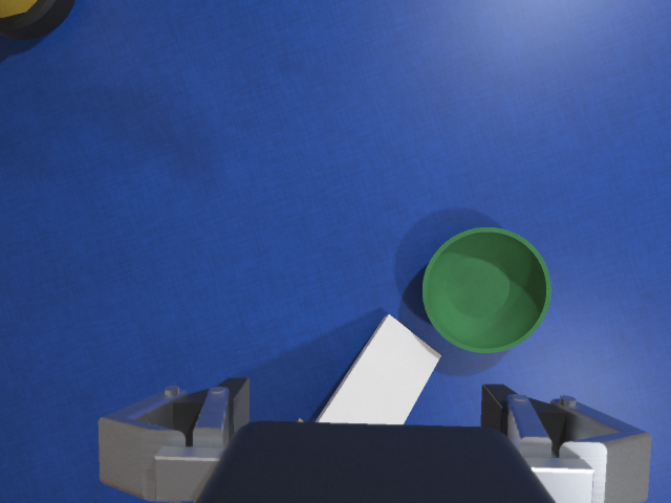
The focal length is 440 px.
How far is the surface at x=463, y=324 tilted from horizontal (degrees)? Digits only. 35
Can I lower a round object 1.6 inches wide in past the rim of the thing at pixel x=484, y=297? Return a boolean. True
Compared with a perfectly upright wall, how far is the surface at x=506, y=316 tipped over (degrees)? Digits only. 55
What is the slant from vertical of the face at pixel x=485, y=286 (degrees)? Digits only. 90
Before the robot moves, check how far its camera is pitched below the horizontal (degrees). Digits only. 86
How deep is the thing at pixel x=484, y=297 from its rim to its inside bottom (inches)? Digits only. 0.8
